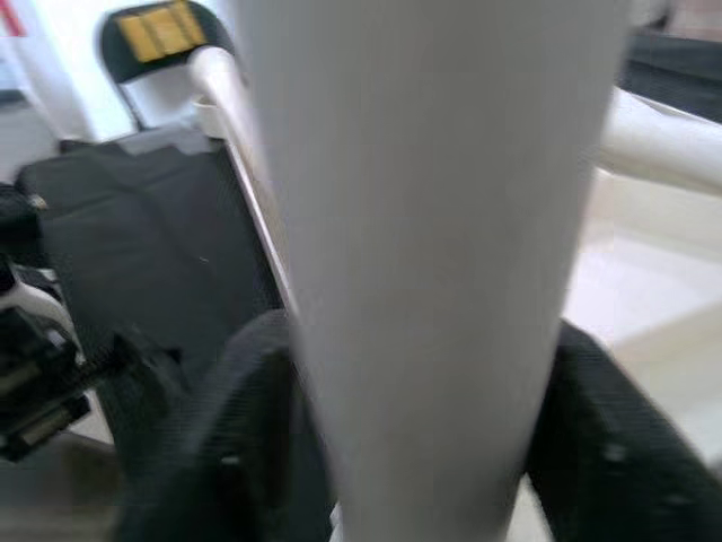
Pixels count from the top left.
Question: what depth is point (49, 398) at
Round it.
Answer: About 20 cm.

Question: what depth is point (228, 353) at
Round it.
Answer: About 7 cm.

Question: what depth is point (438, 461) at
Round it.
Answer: About 6 cm.

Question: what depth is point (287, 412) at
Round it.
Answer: About 7 cm.

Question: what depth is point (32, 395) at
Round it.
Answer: About 20 cm.

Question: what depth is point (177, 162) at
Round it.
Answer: About 46 cm.

